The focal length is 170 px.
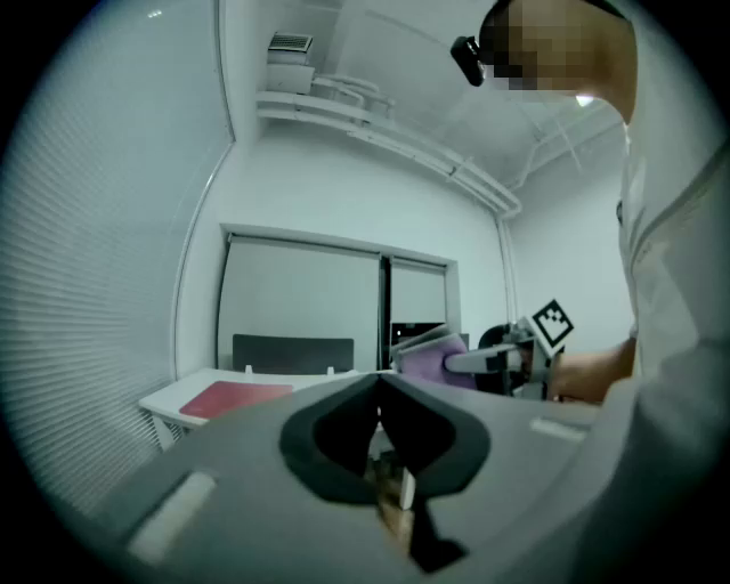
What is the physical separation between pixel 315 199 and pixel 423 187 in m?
1.334

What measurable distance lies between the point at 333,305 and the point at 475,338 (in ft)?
5.326

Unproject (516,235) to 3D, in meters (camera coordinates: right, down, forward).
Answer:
(2.442, -0.930, 2.320)

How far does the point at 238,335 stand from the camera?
3.147 ft

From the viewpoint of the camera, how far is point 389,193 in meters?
1.666

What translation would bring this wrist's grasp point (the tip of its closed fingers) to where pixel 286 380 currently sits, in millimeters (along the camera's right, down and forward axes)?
(-541, 517, 849)

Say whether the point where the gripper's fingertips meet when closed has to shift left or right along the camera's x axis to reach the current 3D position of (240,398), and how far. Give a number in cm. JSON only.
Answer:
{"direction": "left", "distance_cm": 62.5}

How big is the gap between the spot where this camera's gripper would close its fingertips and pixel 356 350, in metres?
1.417

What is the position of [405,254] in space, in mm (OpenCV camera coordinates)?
(355, -367, 1720)

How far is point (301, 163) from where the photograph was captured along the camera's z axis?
136.6cm

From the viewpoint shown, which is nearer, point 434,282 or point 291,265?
point 291,265

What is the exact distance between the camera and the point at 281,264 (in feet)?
4.333

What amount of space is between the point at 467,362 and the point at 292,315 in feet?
4.355

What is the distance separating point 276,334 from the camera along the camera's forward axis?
1.223m

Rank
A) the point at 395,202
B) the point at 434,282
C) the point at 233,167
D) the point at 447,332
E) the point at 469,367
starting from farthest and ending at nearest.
1. the point at 434,282
2. the point at 395,202
3. the point at 233,167
4. the point at 447,332
5. the point at 469,367

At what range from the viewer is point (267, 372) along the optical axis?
0.996 metres

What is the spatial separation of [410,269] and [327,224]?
0.978 m

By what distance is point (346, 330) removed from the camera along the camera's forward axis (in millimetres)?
1438

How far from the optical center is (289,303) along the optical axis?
1296 millimetres

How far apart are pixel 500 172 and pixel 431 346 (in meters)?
3.482

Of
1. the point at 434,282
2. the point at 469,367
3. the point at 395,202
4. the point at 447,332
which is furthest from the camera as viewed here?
the point at 434,282

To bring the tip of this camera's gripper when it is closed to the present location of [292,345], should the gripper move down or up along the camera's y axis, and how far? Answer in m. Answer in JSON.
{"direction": "down", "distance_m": 0.316}

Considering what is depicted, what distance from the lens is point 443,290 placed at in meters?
1.984

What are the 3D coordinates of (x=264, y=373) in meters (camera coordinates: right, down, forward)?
(-0.718, 0.559, 0.986)

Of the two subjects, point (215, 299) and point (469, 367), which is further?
point (215, 299)

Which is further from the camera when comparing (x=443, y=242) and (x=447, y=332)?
(x=443, y=242)

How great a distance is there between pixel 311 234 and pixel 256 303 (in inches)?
28.07
